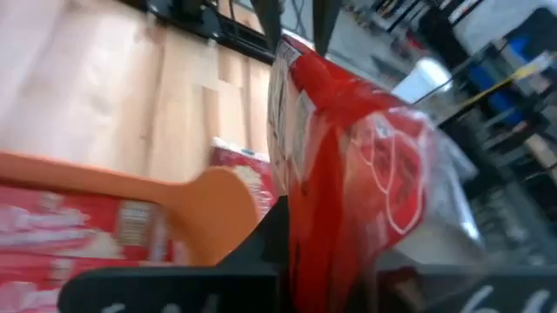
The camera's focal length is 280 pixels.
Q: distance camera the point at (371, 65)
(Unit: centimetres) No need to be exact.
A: 347
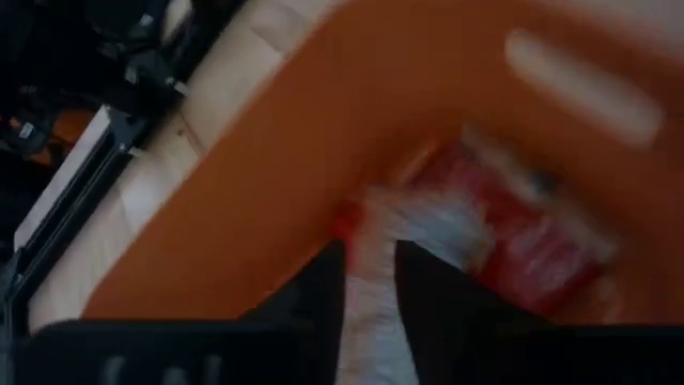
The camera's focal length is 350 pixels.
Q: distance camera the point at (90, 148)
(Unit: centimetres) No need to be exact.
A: 53
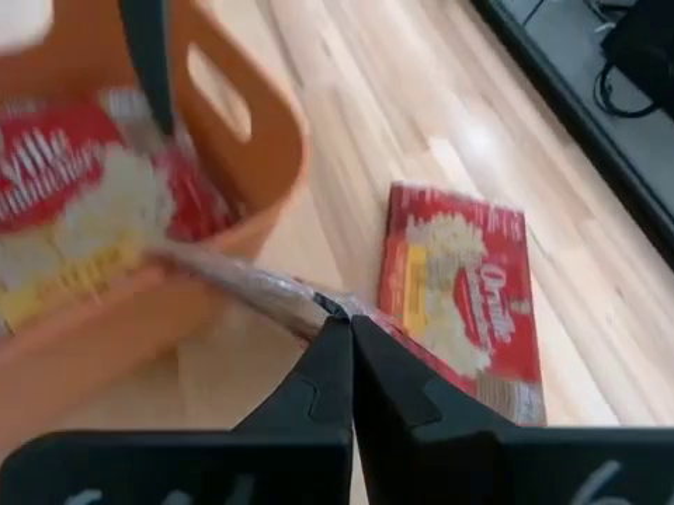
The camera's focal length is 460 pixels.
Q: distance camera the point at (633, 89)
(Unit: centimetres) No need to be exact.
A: 220
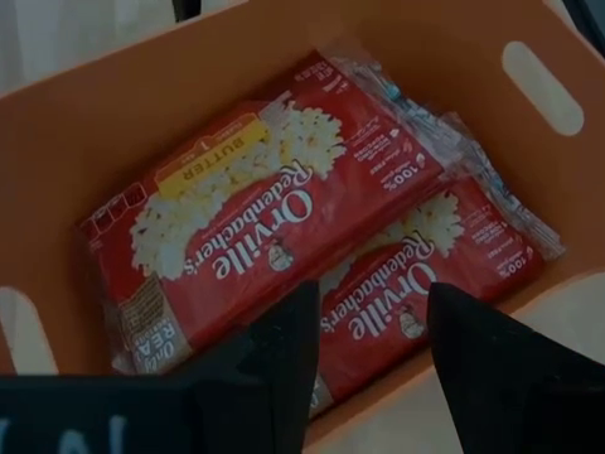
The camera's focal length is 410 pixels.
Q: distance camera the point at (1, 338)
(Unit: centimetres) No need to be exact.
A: 16
